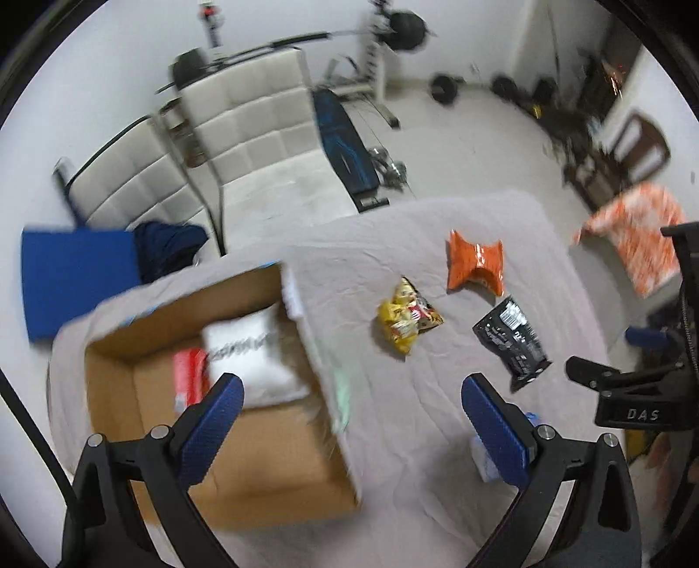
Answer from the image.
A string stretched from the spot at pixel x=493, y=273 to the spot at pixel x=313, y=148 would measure 79.6 centimeters.
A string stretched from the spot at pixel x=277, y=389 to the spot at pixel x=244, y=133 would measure 80.2 centimeters.
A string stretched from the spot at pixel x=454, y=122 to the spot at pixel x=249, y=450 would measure 214.5 centimeters.
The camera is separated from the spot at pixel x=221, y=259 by 37.5 centimeters.
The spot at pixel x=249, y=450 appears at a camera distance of 28.6 centimeters.
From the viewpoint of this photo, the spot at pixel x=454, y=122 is 156.1 centimeters away.
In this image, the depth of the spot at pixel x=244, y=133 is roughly 70.5 centimeters.
